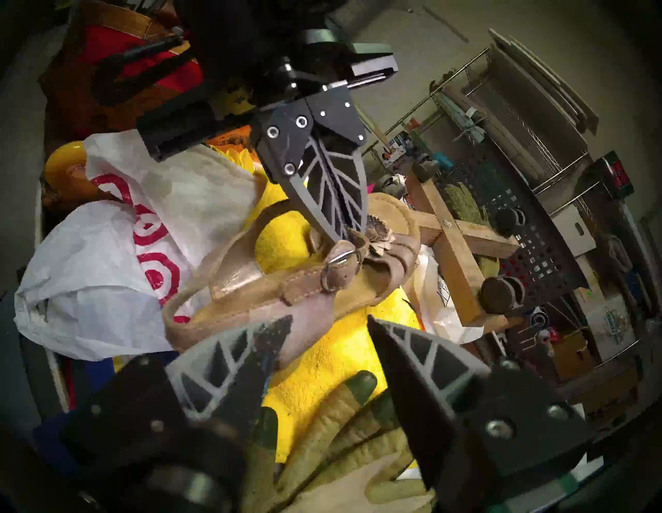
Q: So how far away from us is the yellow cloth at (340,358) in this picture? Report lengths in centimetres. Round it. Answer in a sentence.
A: The yellow cloth at (340,358) lies at roughly 20 centimetres from the camera.
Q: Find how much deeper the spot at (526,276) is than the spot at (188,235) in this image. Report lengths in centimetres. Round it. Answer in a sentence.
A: The spot at (526,276) is more remote from the camera than the spot at (188,235) by 43 centimetres.
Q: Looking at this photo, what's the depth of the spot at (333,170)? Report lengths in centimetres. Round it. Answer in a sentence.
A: The camera sees the spot at (333,170) at a depth of 13 centimetres.
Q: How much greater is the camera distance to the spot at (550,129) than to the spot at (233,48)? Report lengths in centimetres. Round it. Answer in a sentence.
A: The depth of the spot at (550,129) exceeds that of the spot at (233,48) by 152 centimetres.
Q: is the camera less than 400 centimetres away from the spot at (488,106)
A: Yes.
